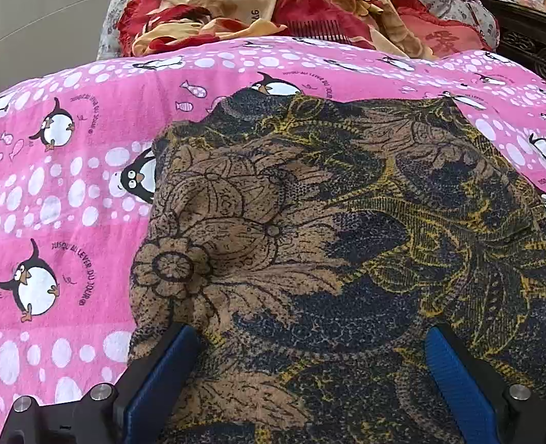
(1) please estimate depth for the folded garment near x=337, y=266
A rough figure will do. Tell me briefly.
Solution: 5 inches or so.
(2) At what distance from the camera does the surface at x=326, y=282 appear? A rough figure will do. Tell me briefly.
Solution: Roughly 5 inches.
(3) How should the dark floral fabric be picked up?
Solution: Pinch a fold or edge gently and lift slowly.
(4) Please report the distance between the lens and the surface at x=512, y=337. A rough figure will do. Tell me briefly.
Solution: The surface at x=512, y=337 sits about 3 inches away.
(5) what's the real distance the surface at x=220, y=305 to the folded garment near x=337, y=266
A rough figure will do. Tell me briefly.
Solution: About 2 inches apart.
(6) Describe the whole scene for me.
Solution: A dark patterned piece of fabric with brown flowers and yellow leafy designs lies on a pink sheet printed with penguins and white dots. Behind it is a pile of red and yellowish cloth. Two gripper fingers with blue pads reach in from the bottom of the view.
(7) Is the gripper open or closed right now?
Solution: The gripper is open, with a wide gap between its two fingers.
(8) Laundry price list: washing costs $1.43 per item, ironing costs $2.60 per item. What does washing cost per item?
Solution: $1.43 per item
